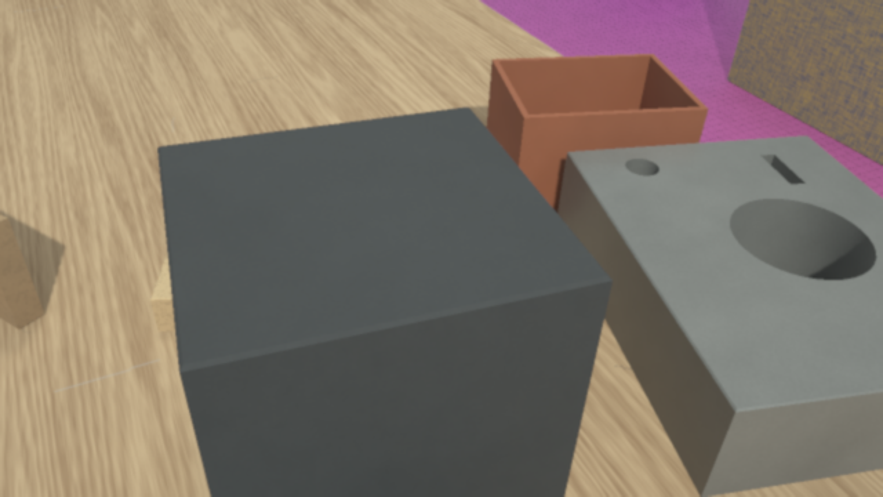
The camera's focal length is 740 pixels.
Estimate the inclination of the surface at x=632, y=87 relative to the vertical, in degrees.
0
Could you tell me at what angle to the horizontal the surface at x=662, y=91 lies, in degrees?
90
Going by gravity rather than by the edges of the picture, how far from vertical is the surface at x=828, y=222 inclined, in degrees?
0
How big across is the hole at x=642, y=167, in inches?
0.5
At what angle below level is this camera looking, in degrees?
37
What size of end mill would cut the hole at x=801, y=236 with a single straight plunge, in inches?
1.7
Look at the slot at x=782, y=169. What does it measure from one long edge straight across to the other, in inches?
0.2
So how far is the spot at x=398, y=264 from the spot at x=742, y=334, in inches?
4.1
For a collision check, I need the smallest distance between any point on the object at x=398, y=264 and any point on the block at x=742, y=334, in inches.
1.5
